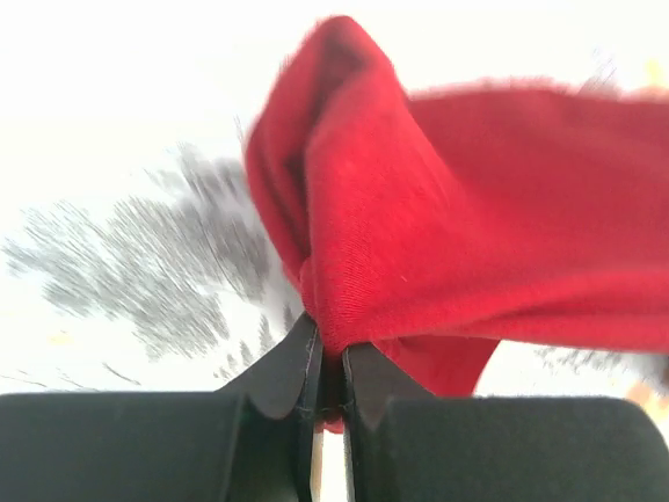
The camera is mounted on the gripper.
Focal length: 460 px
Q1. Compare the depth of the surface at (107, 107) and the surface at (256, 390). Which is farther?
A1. The surface at (107, 107)

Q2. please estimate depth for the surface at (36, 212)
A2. 0.263 metres

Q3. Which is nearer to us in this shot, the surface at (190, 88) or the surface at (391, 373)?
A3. The surface at (391, 373)

